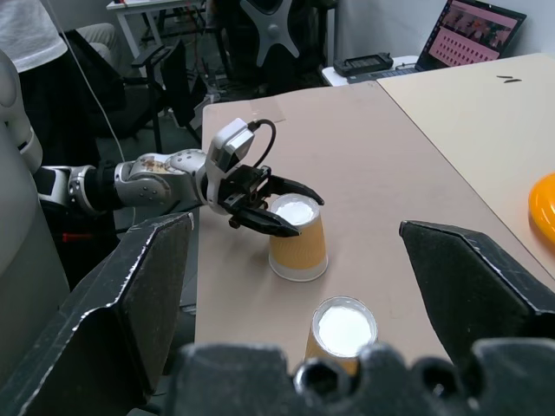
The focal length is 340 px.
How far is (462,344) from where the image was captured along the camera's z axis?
0.241 ft

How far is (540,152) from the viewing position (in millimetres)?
523

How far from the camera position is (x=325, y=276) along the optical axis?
40.2cm

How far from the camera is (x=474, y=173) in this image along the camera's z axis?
0.50 metres

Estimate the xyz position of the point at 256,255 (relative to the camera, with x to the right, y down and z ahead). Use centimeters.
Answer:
(-2.2, 6.0, 43.7)

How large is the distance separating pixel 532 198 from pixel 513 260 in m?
0.44

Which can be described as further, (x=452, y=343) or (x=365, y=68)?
(x=365, y=68)

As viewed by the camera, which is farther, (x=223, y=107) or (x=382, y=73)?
(x=382, y=73)

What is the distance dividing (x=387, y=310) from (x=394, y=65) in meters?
1.13

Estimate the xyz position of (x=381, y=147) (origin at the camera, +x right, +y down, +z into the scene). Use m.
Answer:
(0.184, -0.103, 0.583)

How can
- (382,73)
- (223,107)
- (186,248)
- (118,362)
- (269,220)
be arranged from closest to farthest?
1. (118,362)
2. (186,248)
3. (269,220)
4. (223,107)
5. (382,73)

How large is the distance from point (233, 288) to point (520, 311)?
0.36 metres

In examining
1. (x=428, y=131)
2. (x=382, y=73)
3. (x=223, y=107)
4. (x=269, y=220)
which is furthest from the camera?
(x=382, y=73)

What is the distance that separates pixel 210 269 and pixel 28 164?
23.8 cm

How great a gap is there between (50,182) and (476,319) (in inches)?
18.71

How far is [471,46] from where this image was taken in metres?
0.93

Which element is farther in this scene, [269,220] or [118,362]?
[269,220]

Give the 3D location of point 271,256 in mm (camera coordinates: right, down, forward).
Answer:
(-2, 58, 404)

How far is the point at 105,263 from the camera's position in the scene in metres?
0.07

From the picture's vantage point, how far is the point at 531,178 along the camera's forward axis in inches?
18.94

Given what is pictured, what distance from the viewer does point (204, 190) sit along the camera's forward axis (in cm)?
40.7

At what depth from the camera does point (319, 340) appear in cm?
26.0

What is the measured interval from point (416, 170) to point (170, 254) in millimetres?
515
